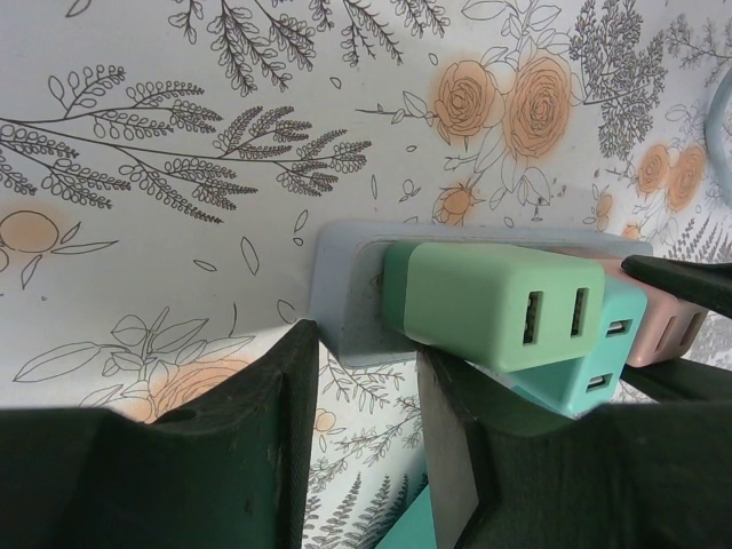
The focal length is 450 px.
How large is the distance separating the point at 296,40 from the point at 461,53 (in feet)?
0.20

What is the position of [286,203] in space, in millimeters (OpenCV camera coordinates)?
(-23, -23, 140)

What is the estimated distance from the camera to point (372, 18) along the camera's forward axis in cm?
13.4

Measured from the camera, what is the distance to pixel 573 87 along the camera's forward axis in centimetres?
19.0

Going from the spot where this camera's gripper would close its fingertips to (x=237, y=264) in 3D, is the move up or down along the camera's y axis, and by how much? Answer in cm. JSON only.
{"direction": "up", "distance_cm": 2.2}

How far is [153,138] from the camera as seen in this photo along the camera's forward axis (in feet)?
0.38

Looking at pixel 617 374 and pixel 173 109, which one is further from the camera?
pixel 617 374

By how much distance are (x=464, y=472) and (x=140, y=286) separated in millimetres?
101

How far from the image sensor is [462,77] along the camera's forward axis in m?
0.16

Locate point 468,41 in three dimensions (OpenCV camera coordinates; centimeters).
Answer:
(3.7, -8.1, 15.5)

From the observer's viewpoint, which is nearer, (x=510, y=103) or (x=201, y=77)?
(x=201, y=77)

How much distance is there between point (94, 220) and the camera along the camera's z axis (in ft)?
0.38

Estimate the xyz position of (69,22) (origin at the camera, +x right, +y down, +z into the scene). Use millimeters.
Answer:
(-65, -57, 99)

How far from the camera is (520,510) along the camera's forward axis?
5.3cm

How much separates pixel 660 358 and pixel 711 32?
19.1cm

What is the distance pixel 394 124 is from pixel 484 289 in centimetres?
7.6

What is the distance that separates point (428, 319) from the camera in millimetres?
114

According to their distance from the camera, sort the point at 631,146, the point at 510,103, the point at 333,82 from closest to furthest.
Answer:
1. the point at 333,82
2. the point at 510,103
3. the point at 631,146

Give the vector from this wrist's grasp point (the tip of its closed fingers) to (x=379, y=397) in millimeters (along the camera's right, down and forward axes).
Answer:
(6, 34, 43)

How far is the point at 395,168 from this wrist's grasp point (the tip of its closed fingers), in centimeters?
5.8

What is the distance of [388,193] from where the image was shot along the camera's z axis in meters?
0.16

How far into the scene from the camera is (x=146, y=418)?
0.14 metres

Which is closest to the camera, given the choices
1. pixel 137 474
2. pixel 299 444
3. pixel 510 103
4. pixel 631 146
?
pixel 137 474

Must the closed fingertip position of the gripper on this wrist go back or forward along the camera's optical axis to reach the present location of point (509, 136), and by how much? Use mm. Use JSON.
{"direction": "forward", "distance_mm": 31}

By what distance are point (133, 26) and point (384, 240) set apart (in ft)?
0.27

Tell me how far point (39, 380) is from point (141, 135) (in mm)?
72
